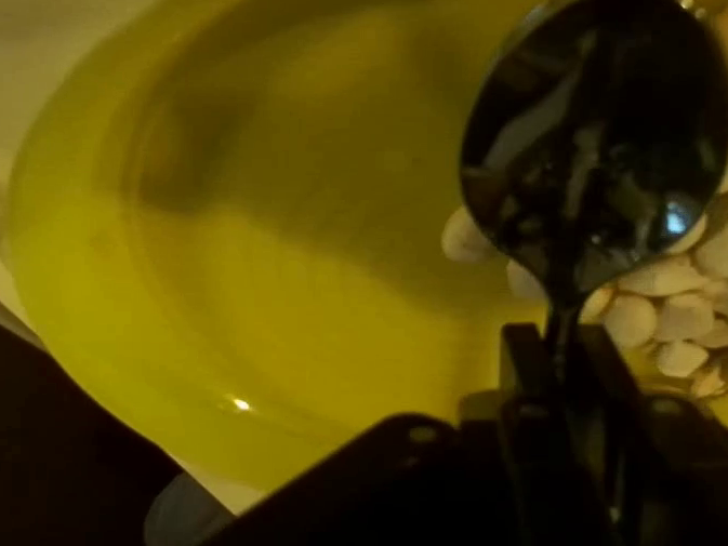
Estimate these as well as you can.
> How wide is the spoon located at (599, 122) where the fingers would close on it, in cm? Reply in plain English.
Measured across, the spoon located at (599, 122) comes to 4.8 centimeters.
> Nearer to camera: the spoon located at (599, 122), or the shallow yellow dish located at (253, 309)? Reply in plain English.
Checking the spoon located at (599, 122) against the shallow yellow dish located at (253, 309), the one with less depth is the spoon.
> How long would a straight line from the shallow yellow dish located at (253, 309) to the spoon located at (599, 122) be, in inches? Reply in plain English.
The distance from the shallow yellow dish located at (253, 309) to the spoon located at (599, 122) is 4.0 inches.
